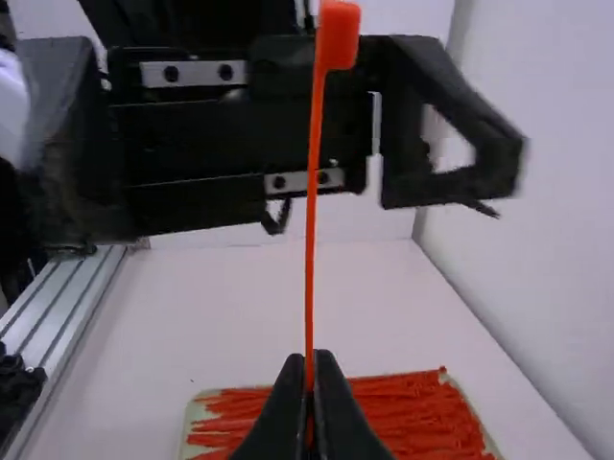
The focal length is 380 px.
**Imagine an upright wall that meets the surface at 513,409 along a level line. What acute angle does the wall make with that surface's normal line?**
0 degrees

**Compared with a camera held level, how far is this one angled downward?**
27 degrees

